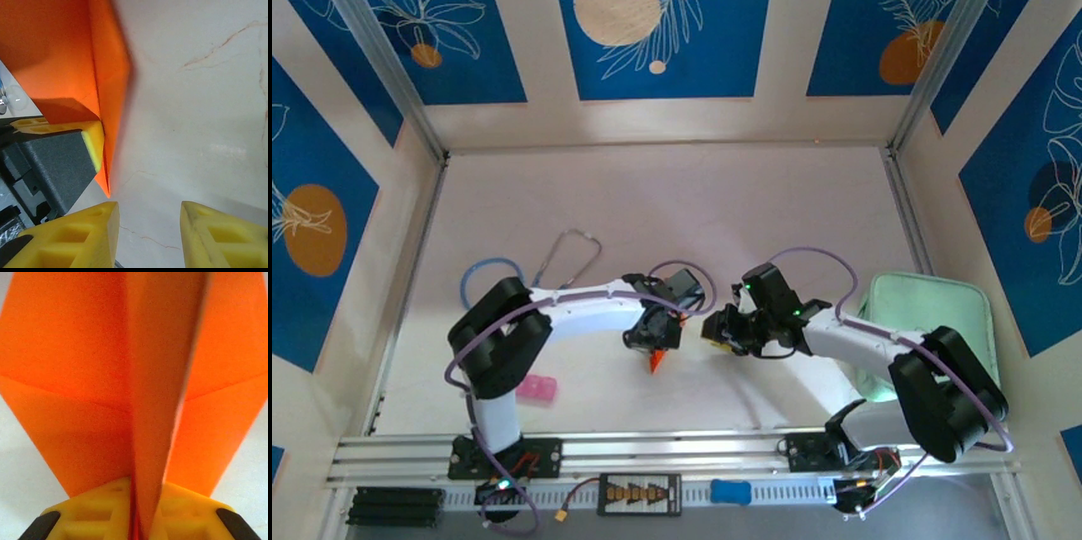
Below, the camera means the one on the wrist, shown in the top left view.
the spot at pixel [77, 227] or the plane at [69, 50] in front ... The spot at pixel [77, 227]
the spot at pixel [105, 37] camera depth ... 13.4 cm
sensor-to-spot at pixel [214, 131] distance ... 10.7 cm
